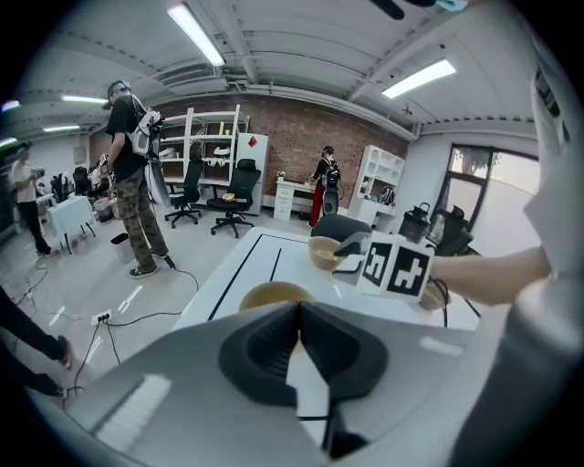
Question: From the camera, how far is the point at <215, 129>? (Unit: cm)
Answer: 225.2 cm.

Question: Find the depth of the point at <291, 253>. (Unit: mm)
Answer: 396 mm.

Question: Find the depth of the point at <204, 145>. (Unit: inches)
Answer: 92.5 in.

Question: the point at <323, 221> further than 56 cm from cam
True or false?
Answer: True.

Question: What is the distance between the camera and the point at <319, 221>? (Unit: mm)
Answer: 868 mm.

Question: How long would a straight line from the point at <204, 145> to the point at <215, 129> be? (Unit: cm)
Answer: 42.2 cm.

